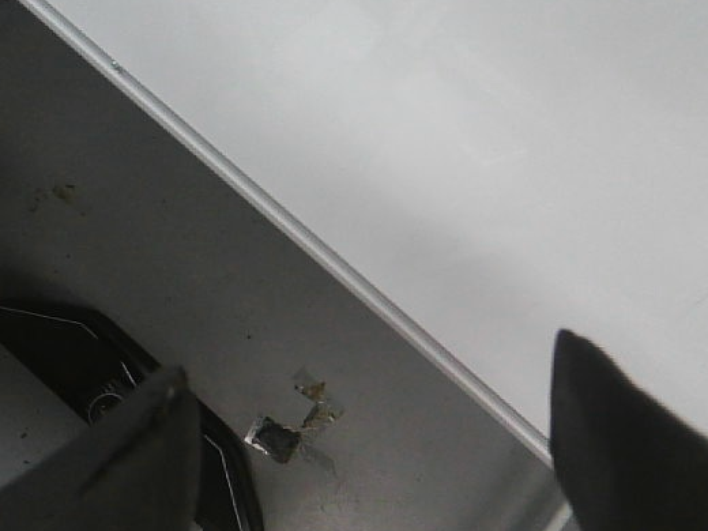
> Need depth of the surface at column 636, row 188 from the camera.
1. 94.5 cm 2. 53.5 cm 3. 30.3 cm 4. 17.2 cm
3.
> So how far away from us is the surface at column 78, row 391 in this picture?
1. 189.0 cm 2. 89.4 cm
2.
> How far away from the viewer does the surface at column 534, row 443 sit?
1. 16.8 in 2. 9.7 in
1.
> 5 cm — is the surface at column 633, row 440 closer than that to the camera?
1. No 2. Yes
1.
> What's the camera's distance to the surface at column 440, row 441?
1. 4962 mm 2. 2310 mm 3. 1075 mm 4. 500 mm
3.
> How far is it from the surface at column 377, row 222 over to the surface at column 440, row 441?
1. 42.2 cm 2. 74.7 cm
2.
